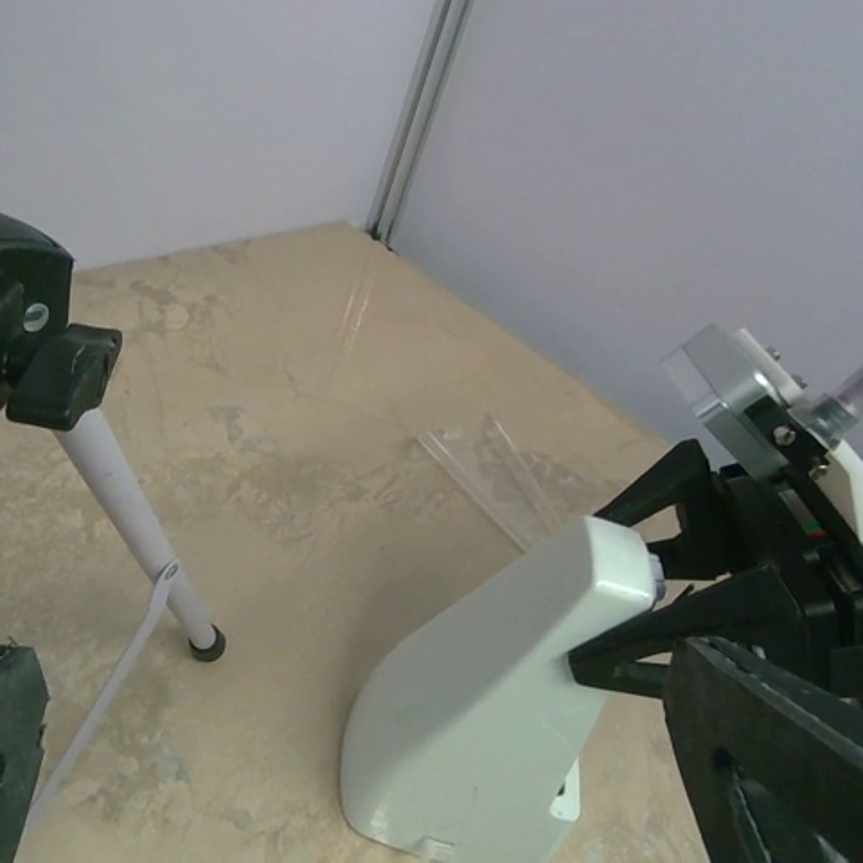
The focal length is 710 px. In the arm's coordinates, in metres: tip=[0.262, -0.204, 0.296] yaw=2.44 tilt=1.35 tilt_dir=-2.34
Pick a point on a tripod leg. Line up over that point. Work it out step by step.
Tripod leg: pixel (92, 448)
Going straight down, the gripper lands: below the picture
Error right in the picture ≈ -0.059 m
Error up in the picture ≈ 0.088 m
Picture right, in the arm's axes = (cos(yaw), sin(yaw)) = (cos(2.44), sin(2.44)) = (-0.764, 0.645)
Picture up, in the arm's axes = (-sin(yaw), cos(yaw)) = (-0.645, -0.764)
Move = error right × picture right + error up × picture up = -0.059 × (-0.764, 0.645) + 0.088 × (-0.645, -0.764) = (-0.012, -0.105) m
Goal = tip + move = (0.262, -0.204) + (-0.012, -0.105) = (0.250, -0.309) m
Length of the move = √((-0.012)² + (-0.105)²) = 0.106 m
Lined up before moving (within 0.02 m)? 0.106 ≥ 0.02, so no
